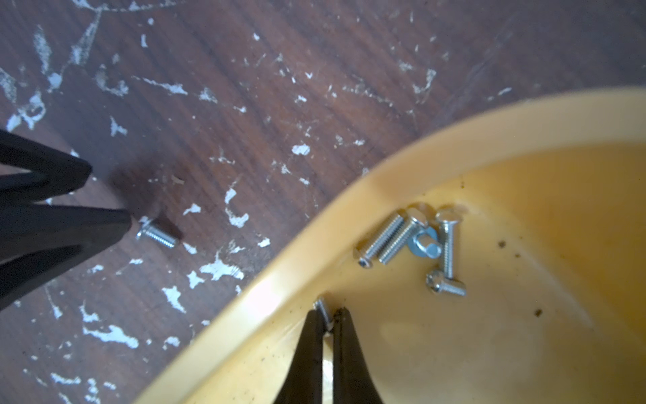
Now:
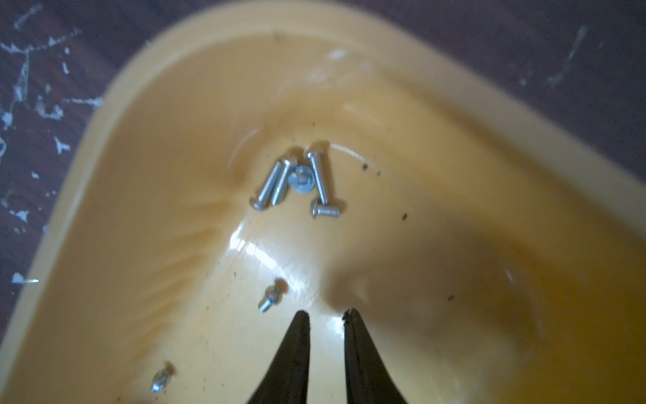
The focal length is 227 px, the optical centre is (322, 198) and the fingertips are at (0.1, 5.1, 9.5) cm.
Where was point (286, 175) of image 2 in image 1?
[407, 233]
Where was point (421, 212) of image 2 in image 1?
[561, 314]
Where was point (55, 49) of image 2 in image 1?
[135, 16]
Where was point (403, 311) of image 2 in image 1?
out of view
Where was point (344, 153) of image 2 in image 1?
[481, 223]
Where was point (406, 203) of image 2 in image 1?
[544, 299]
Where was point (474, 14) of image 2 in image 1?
out of view
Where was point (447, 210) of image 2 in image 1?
[593, 320]
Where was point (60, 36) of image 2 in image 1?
[145, 3]
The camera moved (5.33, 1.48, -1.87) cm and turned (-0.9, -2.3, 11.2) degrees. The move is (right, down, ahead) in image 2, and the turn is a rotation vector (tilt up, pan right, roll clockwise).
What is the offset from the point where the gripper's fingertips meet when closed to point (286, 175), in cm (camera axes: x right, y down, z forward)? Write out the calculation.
Match in image 1: (407, 233)
Lens distortion: small
Corrected for the turn = (407, 233) rotated by (0.9, 2.3, -11.2) degrees = (422, 212)
Shift in x = 422 - 286 = 136 px
Pixels from centre = 422 - 322 = 100 px
Depth = (focal length * move right - pixels from centre * move ahead) / shift = (227 * 5.33 - 100 * (-1.87)) / 136 = (1209.91 - (-187)) / 136 = 1396.91 / 136 = 10.3 cm
Right of the camera = (x - centre x) * depth / focal length = (286 - 322) * 10.3 / 227 = -1.6 cm
Down from the camera = (y - centre y) * depth / focal length = (175 - 198) * 10.3 / 227 = -1.0 cm
From the fingertips = (right, down, depth) - fingertips = (-1.6, -1.0, 10.3) - (0.1, 5.1, 9.5) = (-1.7, -6.1, 0.8) cm
Is that point where the fingertips would close? no
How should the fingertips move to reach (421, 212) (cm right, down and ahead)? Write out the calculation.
Match in image 1: (561, 314)
Lens distortion: small
Corrected for the turn = (561, 314) rotated by (0.9, 2.3, -11.2) degrees = (598, 264)
Shift in x = 598 - 421 = 177 px
Pixels from centre = 598 - 322 = 276 px
Depth = (focal length * move right - pixels from centre * move ahead) / shift = (227 * 5.33 - 276 * (-1.87)) / 177 = (1209.91 - (-516.12)) / 177 = 1726.03 / 177 = 9.8 cm
Right of the camera = (x - centre x) * depth / focal length = (421 - 322) * 9.8 / 227 = 4.3 cm
Down from the camera = (y - centre y) * depth / focal length = (212 - 198) * 9.8 / 227 = 0.6 cm
From the fingertips = (right, down, depth) - fingertips = (4.3, 0.6, 9.8) - (0.1, 5.1, 9.5) = (4.2, -4.5, 0.3) cm
Is that point where the fingertips would close? no
